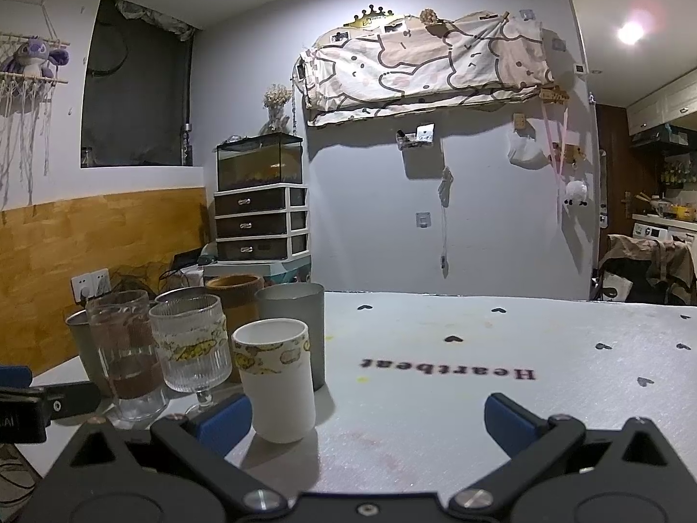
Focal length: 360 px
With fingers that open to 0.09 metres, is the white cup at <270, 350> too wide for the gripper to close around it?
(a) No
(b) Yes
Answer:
(a) No
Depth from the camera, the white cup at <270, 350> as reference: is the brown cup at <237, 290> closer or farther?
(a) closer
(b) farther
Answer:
(b) farther
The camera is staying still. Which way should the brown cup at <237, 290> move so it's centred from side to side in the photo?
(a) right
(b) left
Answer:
(a) right
